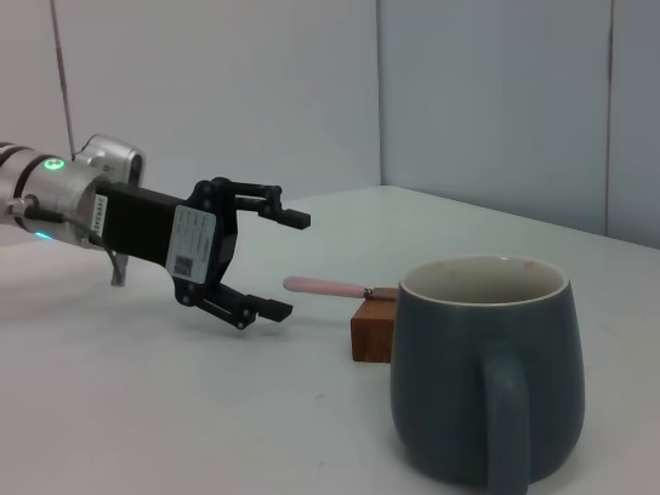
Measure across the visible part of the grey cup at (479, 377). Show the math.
Actual size ≈ 8.6 cm
Opposite edges: (391, 377), (582, 377)
Size in the image = 582 - 391 = 191 px
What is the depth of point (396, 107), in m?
1.012
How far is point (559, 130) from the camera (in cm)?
77.8
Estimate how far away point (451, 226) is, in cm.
81.2
